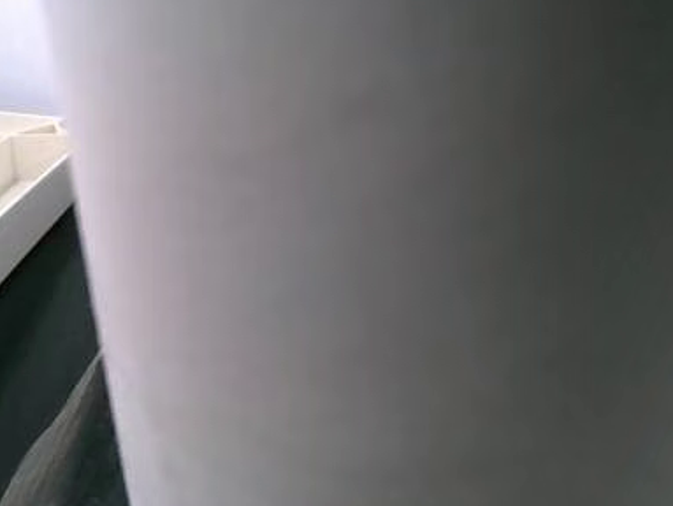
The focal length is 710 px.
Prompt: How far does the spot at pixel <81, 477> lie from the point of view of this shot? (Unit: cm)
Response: Looks like 6.0 cm.

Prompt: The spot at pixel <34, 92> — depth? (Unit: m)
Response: Depth: 0.534 m.

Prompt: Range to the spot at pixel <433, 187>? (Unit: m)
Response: It's roughly 0.043 m from the lens.

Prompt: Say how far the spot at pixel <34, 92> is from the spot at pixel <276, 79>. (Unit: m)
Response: I get 0.556 m.

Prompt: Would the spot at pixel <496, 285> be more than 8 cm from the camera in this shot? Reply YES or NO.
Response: NO

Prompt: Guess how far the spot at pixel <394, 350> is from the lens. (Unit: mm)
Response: It's roughly 47 mm from the lens.

